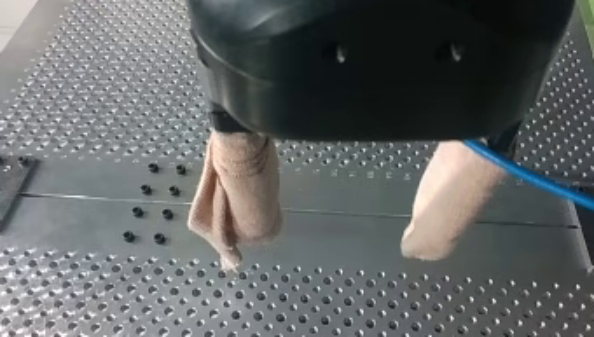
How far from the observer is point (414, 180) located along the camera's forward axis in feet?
1.86

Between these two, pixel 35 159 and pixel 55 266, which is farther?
pixel 35 159

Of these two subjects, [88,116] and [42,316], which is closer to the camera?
[42,316]

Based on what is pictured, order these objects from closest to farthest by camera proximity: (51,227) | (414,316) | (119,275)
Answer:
(414,316) < (119,275) < (51,227)

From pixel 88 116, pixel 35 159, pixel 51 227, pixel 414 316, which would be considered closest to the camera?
pixel 414 316

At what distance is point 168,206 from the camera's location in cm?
55.4

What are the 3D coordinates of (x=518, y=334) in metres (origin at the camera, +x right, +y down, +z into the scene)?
(0.192, 0.145, 0.450)

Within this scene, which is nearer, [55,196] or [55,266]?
[55,266]

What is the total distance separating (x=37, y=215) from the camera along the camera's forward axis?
55.2 cm

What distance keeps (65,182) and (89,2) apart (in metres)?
0.35

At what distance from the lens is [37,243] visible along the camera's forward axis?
0.53 meters

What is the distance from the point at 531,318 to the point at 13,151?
568mm

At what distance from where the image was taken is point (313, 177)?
576mm

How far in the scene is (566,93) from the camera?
0.65 m

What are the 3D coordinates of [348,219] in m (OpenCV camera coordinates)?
(0.053, 0.052, 0.538)

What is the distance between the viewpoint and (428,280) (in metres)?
0.49

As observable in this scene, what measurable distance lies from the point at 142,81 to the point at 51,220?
0.732 feet

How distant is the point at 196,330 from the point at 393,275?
0.19 meters

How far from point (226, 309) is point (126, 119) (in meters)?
0.28

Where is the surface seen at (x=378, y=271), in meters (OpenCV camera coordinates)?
(0.077, 0.098, 0.496)

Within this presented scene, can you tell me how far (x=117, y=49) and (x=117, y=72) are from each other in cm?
4.9

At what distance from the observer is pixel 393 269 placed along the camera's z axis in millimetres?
497

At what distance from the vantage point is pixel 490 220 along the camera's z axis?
1.745 feet
